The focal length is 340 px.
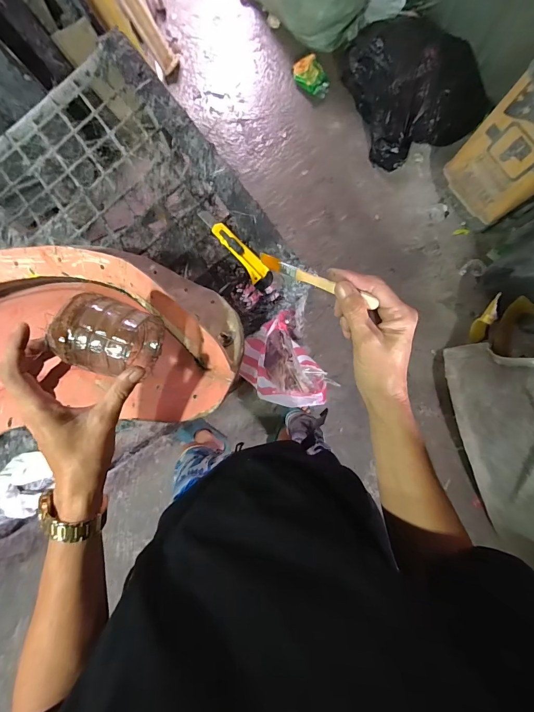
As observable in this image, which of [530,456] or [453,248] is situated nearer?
[530,456]

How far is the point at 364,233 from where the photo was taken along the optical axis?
1375 mm

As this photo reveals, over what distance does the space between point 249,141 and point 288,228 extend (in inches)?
16.96

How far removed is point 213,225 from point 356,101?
126.7 centimetres

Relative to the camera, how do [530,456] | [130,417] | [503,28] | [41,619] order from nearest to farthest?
[41,619] < [130,417] < [530,456] < [503,28]

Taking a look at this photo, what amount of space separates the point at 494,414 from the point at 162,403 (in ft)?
3.85

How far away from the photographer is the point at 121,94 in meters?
0.65

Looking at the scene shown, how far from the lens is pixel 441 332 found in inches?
54.85

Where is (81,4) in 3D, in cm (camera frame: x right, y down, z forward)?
(-63.3, -120.0, 115.9)

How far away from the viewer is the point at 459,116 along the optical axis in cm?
135.8

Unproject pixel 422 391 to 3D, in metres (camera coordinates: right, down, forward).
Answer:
(0.621, 0.142, 1.351)

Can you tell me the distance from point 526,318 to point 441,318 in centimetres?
29.7

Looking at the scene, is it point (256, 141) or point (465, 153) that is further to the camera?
point (256, 141)

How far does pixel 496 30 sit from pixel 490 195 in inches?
24.29

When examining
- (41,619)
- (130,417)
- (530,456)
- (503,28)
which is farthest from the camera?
(503,28)

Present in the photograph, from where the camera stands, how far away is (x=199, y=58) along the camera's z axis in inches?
61.61

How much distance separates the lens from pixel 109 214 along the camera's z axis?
66.2 centimetres

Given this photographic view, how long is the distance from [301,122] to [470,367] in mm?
1271

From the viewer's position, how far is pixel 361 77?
4.549 ft

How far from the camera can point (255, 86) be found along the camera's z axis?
152.5 cm

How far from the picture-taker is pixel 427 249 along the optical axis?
1.43 metres

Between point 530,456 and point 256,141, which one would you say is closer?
point 530,456

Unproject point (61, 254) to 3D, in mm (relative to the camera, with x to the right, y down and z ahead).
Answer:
(-288, -142, 475)
